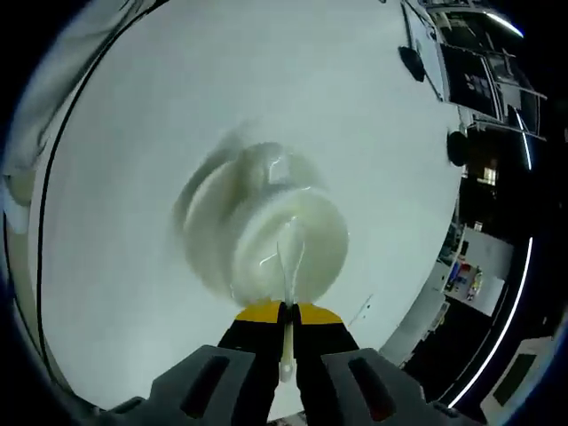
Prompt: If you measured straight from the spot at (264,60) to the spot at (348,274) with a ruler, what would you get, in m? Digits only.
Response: 0.310

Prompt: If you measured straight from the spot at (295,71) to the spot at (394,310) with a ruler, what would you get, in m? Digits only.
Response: 0.710

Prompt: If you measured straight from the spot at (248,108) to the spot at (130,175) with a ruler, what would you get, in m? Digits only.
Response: 0.116

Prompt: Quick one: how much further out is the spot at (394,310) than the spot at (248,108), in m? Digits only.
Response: 0.376

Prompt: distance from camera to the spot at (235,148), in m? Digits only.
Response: 0.149

